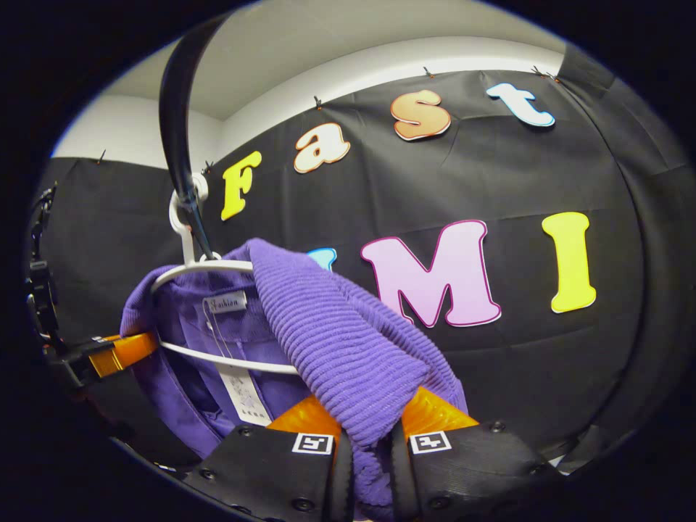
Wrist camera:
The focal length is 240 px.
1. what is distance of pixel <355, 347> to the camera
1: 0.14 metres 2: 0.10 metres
2
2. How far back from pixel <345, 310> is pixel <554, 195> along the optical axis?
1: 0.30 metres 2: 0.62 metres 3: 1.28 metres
1
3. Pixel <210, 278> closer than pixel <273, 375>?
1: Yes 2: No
2
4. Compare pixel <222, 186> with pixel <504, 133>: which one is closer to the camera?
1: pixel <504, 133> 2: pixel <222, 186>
1
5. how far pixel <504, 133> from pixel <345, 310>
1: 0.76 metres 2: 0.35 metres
1
